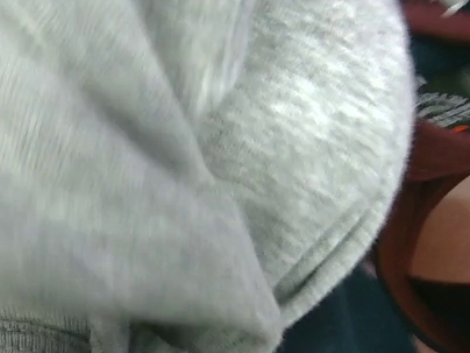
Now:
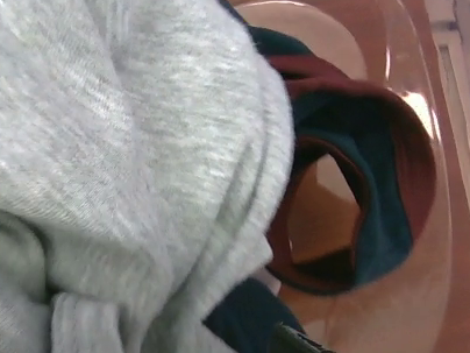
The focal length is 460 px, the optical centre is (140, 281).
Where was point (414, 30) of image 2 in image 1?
out of view
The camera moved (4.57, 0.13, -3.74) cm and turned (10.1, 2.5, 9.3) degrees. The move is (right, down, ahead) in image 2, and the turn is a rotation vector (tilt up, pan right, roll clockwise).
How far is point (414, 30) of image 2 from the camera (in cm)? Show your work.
In image 1: out of view, so can't triangulate
Depth by eye ~ 30.0 cm
